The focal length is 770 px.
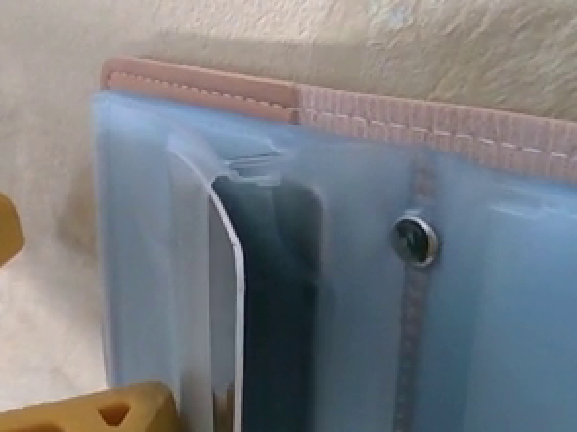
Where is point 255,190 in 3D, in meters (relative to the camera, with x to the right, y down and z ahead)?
(-0.005, -0.003, 0.108)

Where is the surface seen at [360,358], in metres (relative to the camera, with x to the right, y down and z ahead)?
(0.010, 0.020, 0.109)

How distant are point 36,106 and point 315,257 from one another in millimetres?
105

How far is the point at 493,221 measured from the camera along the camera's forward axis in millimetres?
91

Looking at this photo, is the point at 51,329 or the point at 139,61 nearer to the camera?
the point at 139,61

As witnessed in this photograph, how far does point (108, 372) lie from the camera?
171 mm

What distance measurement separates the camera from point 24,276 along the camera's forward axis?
0.684 feet

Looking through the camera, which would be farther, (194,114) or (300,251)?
(194,114)

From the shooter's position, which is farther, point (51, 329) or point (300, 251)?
point (51, 329)

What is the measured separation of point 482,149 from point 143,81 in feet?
0.247

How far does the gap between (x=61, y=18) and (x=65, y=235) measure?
0.167ft

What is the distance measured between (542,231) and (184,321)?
67 mm

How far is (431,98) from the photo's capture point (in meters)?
0.097

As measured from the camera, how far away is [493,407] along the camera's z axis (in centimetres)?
9.4

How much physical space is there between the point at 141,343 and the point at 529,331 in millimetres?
88

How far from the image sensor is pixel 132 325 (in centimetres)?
15.8

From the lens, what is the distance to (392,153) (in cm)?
10.2

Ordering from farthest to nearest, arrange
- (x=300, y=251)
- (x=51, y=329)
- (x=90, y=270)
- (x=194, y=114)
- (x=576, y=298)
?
1. (x=51, y=329)
2. (x=90, y=270)
3. (x=194, y=114)
4. (x=300, y=251)
5. (x=576, y=298)

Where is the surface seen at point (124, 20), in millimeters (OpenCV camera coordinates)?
(-32, -38, 149)

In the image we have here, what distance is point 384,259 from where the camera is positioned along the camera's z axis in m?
0.104

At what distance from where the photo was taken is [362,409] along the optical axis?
11.1 cm

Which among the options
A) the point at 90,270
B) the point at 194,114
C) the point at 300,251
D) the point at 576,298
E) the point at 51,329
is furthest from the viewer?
the point at 51,329
